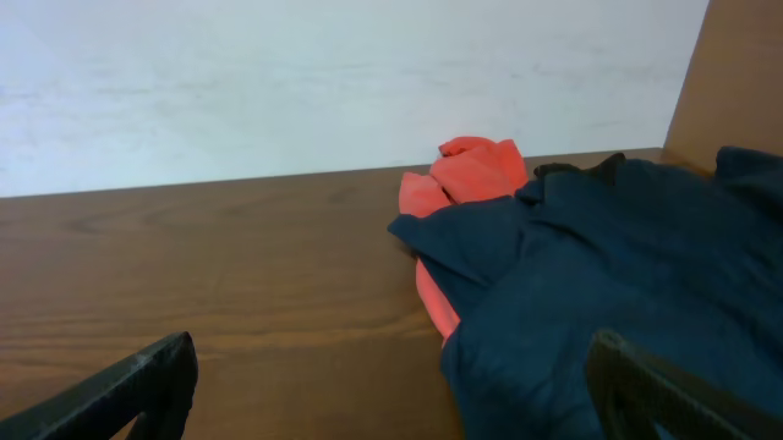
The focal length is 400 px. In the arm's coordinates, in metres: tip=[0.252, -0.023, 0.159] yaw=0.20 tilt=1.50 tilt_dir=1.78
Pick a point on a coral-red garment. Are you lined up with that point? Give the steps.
Coral-red garment: pixel (480, 172)
Spot straight below the gripper: below the picture
Error right in the picture ≈ 0.108 m
Error up in the picture ≈ 0.411 m
Picture right, in the arm's axes = (cos(yaw), sin(yaw)) = (cos(0.20), sin(0.20)) = (0.980, 0.199)
Picture up, in the arm's axes = (-sin(yaw), cos(yaw)) = (-0.199, 0.980)
Move = error right · picture right + error up · picture up = 0.108 · (0.980, 0.199) + 0.411 · (-0.199, 0.980) = (0.024, 0.424) m
Target = tip + move = (0.252, -0.023) + (0.024, 0.424) = (0.276, 0.401) m
Length of the move = √(0.024² + 0.424²) = 0.425 m
Lined up (within 0.02 m)? 0.425 ≥ 0.02, so no
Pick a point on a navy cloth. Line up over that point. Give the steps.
Navy cloth: pixel (642, 257)
Spot straight below the gripper: below the picture
Error right in the picture ≈ 0.208 m
Error up in the picture ≈ 0.214 m
Picture right, in the arm's axes = (cos(yaw), sin(yaw)) = (cos(0.20), sin(0.20)) = (0.980, 0.199)
Picture up, in the arm's axes = (-sin(yaw), cos(yaw)) = (-0.199, 0.980)
Move = error right · picture right + error up · picture up = 0.208 · (0.980, 0.199) + 0.214 · (-0.199, 0.980) = (0.161, 0.251) m
Target = tip + move = (0.252, -0.023) + (0.161, 0.251) = (0.413, 0.228) m
Length of the move = √(0.161² + 0.251²) = 0.298 m
Lined up to begin with (within 0.02 m)? 0.298 ≥ 0.02, so no
